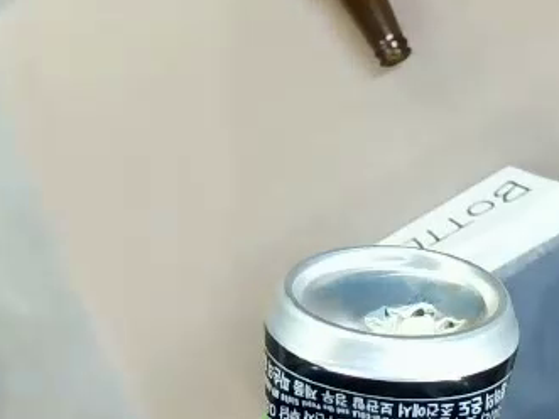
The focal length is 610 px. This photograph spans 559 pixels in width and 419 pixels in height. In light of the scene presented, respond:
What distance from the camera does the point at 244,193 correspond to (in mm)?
465

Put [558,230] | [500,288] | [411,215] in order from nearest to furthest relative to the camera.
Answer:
1. [500,288]
2. [558,230]
3. [411,215]

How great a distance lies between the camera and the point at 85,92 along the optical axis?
0.486 m

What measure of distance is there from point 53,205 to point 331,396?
0.431m

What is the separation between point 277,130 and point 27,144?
0.696 ft

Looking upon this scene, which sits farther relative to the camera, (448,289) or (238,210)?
(238,210)

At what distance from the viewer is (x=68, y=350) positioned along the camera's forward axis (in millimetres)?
1377

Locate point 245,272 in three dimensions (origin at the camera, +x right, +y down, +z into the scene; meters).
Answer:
(-0.026, 0.047, 0.460)

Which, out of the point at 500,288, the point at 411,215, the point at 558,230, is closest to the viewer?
the point at 500,288

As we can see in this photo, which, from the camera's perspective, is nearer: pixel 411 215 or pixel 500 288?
pixel 500 288

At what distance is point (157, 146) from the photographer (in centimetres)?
47.5

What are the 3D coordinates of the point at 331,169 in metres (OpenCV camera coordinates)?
(0.039, -0.030, 0.459)

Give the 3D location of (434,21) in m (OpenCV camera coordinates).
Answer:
(0.120, -0.151, 0.460)

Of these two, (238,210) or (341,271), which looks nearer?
(341,271)

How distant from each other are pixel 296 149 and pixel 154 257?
137mm

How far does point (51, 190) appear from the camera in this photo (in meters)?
0.482

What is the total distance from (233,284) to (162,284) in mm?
56

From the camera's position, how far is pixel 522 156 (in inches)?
17.52

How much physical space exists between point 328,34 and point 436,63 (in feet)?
0.286

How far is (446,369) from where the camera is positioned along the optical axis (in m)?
0.092

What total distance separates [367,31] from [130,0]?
20.3 cm

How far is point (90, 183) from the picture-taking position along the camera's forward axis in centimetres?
47.9

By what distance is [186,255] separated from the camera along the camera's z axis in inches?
18.33
